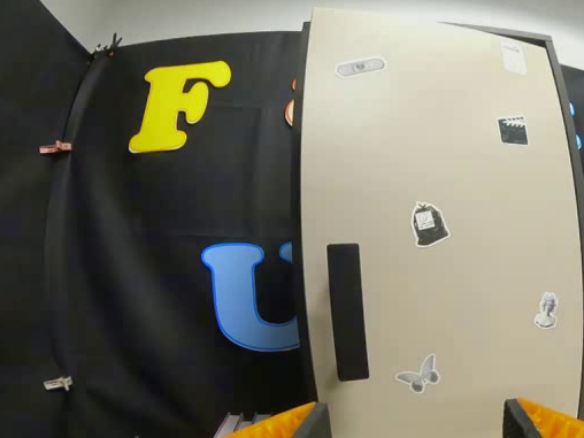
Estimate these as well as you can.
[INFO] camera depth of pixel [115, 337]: 0.868 m.
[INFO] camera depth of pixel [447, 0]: 1.053 m.
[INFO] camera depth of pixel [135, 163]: 0.944 m.
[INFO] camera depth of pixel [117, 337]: 0.869 m.
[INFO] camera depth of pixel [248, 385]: 0.831 m.
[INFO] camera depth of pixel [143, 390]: 0.848 m.
